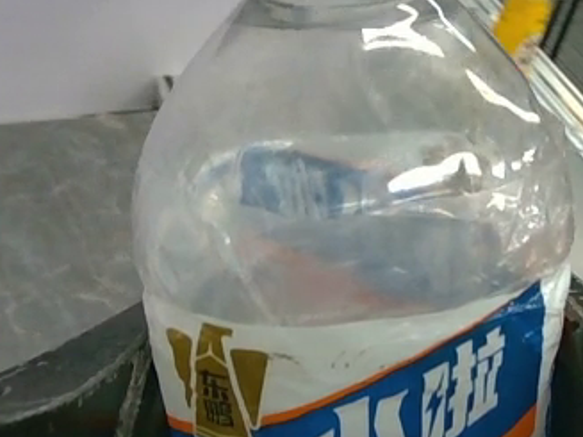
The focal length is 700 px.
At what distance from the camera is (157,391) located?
0.305 ft

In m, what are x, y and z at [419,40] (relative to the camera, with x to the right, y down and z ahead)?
(0.017, -0.024, 0.090)

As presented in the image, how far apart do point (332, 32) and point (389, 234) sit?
1.08 inches

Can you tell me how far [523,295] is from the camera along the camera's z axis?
8.8 cm

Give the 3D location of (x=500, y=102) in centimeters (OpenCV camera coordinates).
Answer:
(2.8, -1.5, 9.0)

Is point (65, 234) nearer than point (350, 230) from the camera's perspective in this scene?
No

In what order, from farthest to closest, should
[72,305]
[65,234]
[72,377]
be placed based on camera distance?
[65,234]
[72,305]
[72,377]

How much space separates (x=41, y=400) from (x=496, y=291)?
52 mm

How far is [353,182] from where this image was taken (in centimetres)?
8.3

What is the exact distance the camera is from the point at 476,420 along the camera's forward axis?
0.294 feet

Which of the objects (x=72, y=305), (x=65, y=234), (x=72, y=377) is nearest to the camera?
(x=72, y=377)

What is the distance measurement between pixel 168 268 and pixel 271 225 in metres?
0.015

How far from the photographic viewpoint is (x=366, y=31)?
0.292ft

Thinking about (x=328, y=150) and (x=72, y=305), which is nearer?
(x=328, y=150)

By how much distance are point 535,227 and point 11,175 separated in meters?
0.712

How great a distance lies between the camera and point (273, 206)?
8.5cm

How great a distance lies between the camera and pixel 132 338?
3.75 inches

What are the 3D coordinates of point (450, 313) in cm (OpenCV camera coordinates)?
(1.9, 1.1, 8.4)

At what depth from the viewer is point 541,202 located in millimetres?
89

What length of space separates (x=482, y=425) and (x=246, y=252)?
0.038 meters

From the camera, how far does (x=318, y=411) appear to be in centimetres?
8.6

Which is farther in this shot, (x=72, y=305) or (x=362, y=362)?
(x=72, y=305)

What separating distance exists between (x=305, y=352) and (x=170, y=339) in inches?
0.69
